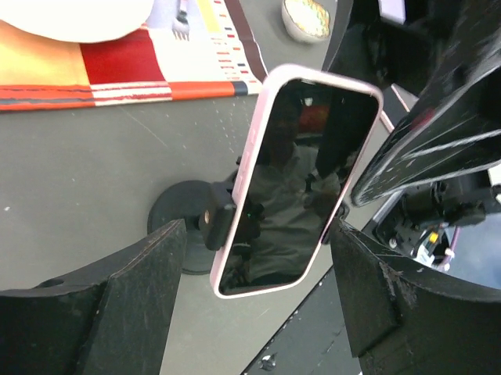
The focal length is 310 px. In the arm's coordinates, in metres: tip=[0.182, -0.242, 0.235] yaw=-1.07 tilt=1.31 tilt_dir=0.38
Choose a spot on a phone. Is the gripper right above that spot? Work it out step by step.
Phone: at (315, 116)
Where the gripper would land: (238, 238)
Error right in the picture ≈ 0.017 m
Error up in the picture ≈ 0.049 m
Picture right, in the arm's axes = (cos(yaw), sin(yaw)) = (cos(-1.07), sin(-1.07)) = (0.480, -0.877)
Picture up, in the arm's axes = (-sin(yaw), cos(yaw)) = (0.877, 0.480)
Move = error right · picture right + error up · picture up = 0.017 · (0.480, -0.877) + 0.049 · (0.877, 0.480) = (0.051, 0.009) m
New position = tip + move = (0.182, -0.242) + (0.051, 0.009) = (0.233, -0.233) m
Distance to move = √(0.051² + 0.009²) = 0.052 m
Lined up (within 0.02 m)? 0.052 ≥ 0.02, so no
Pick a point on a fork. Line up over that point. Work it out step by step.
Fork: at (180, 25)
Where the gripper would land: (238, 238)
Error right in the picture ≈ -0.034 m
Error up in the picture ≈ 0.363 m
Picture right, in the arm's axes = (cos(yaw), sin(yaw)) = (cos(-1.07), sin(-1.07)) = (0.480, -0.877)
Picture up, in the arm's axes = (-sin(yaw), cos(yaw)) = (0.877, 0.480)
Move = error right · picture right + error up · picture up = -0.034 · (0.480, -0.877) + 0.363 · (0.877, 0.480) = (0.302, 0.204) m
New position = tip + move = (0.182, -0.242) + (0.302, 0.204) = (0.484, -0.038) m
Distance to move = √(0.302² + 0.204²) = 0.364 m
Lined up before the move (within 0.02 m)? 0.364 ≥ 0.02, so no
